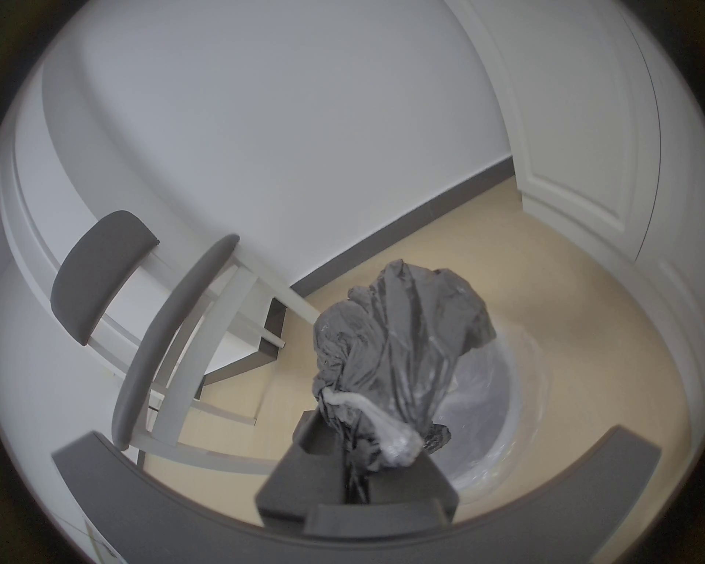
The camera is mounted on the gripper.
* **camera range to the point at (x=245, y=134):** 45 cm.
* **camera range to the point at (x=343, y=151):** 53 cm.
* **camera range to the point at (x=445, y=203):** 66 cm.
* **camera range to the point at (x=237, y=403):** 68 cm.
* **camera range to the point at (x=462, y=123):** 47 cm.
* **camera range to the point at (x=397, y=250):** 72 cm.
* **estimated 3D distance, the point at (x=245, y=134) to the point at (x=237, y=403):** 104 cm.
